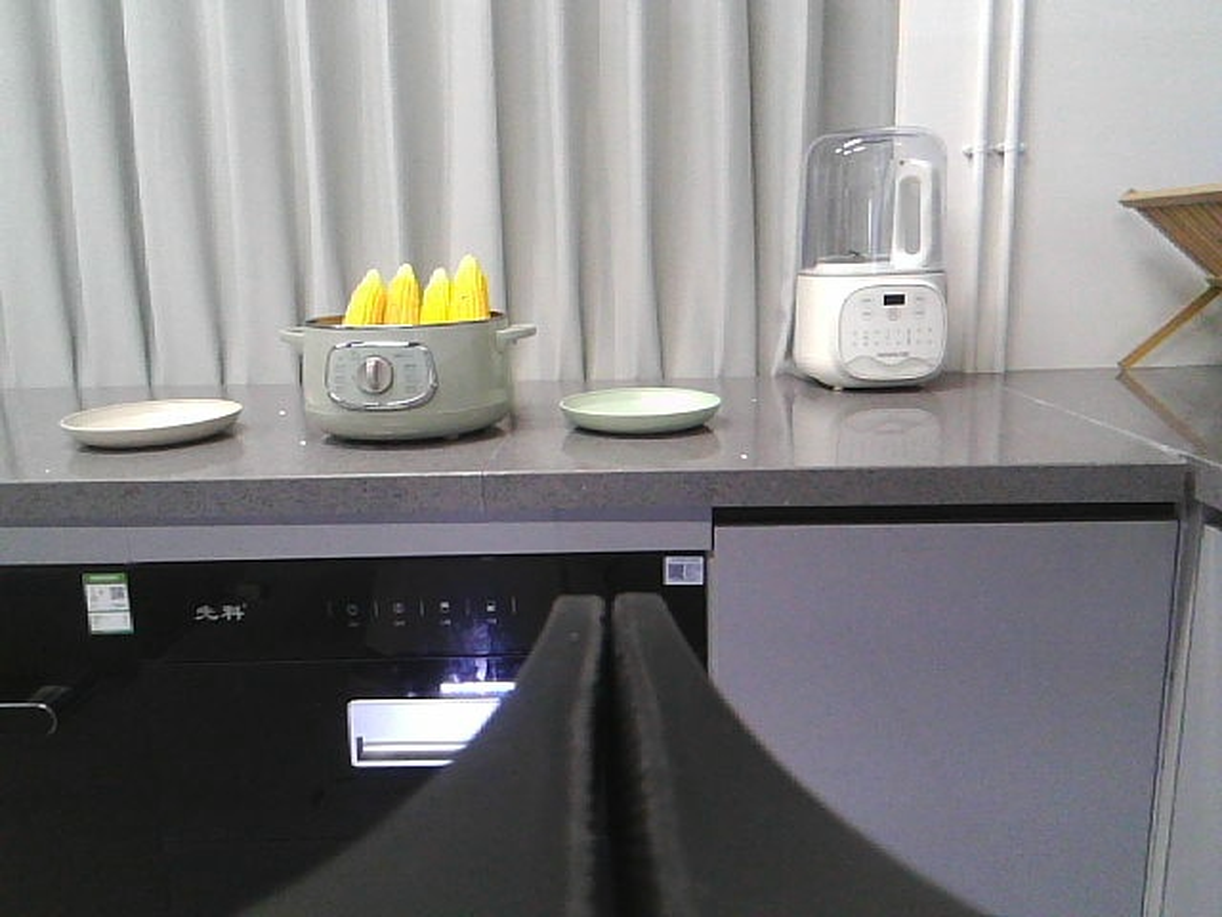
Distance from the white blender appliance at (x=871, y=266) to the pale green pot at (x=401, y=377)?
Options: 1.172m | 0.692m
0.692m
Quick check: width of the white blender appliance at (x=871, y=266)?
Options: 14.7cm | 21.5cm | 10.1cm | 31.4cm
21.5cm
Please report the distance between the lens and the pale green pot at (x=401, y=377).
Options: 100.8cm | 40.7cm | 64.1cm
100.8cm
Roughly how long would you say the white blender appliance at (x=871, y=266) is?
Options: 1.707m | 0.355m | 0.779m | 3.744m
0.355m
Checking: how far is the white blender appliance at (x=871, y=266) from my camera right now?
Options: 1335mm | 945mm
1335mm
